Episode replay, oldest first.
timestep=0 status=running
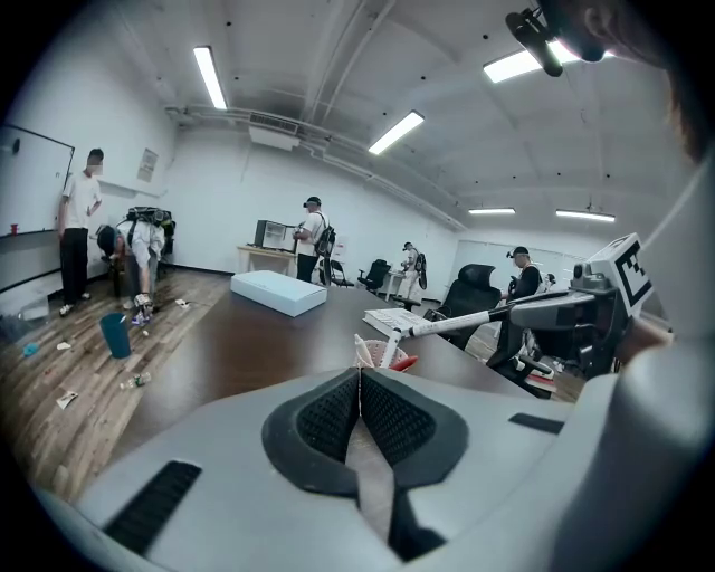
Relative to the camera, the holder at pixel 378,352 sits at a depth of 0.29 meters.
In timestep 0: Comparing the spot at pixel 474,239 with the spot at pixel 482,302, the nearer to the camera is the spot at pixel 482,302.
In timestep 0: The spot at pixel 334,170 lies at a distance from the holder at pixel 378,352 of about 4.37 meters.
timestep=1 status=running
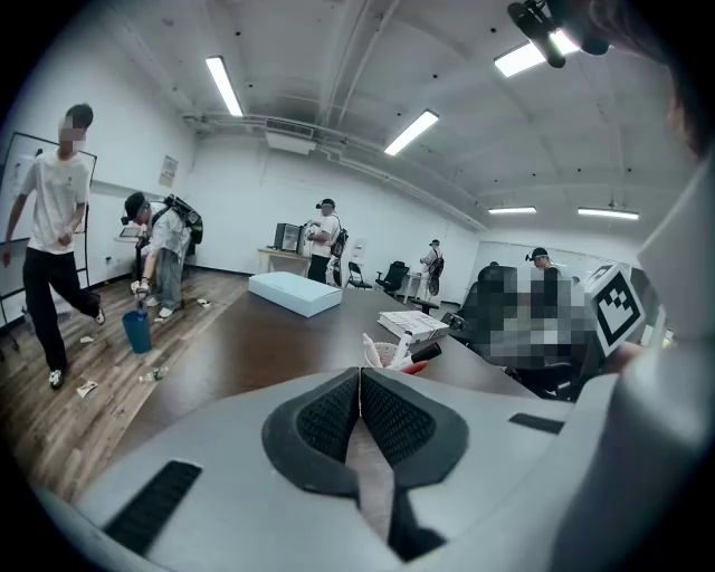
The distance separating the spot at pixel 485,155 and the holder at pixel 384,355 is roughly 4.51 meters.
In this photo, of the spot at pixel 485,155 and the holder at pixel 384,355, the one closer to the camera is the holder at pixel 384,355.
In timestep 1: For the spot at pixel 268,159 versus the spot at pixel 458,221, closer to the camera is the spot at pixel 268,159.
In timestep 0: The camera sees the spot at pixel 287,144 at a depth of 2.72 meters.
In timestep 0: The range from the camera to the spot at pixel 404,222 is 4.56 meters.
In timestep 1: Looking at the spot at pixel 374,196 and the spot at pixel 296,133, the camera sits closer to the spot at pixel 296,133.
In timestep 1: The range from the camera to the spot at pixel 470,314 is 1.12 meters.
